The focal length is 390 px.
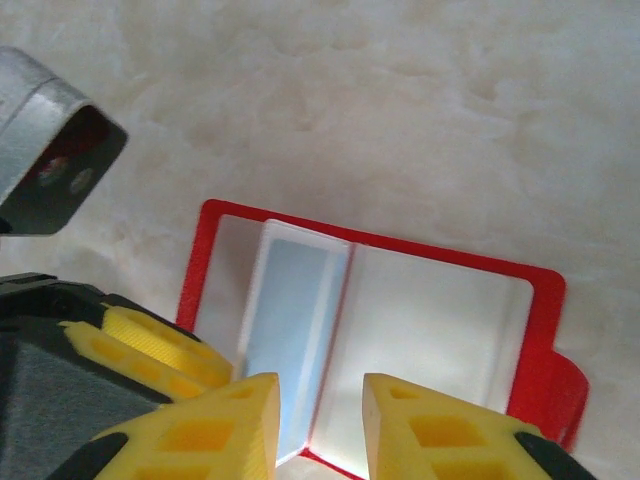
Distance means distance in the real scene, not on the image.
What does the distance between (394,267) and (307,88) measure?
0.105 meters

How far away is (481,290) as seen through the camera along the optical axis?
0.155 m

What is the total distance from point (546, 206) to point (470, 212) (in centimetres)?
2.8

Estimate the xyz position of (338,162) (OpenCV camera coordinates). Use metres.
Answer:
(0.009, -0.040, 0.192)

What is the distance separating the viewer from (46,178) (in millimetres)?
109

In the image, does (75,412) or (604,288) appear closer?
(75,412)

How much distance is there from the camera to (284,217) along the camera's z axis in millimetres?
201

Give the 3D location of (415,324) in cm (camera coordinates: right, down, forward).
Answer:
(3.9, 3.3, 16.0)

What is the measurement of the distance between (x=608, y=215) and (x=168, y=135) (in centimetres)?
23.3

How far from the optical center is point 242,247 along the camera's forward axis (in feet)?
0.695

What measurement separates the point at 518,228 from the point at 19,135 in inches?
6.52

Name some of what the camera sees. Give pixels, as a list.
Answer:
- pale blue card (291, 330)

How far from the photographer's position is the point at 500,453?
0.058 meters

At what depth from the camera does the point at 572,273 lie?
145 millimetres

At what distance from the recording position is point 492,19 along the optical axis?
0.167m

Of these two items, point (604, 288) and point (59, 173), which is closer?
point (59, 173)

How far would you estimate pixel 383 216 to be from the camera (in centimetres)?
17.9

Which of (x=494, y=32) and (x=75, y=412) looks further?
(x=494, y=32)
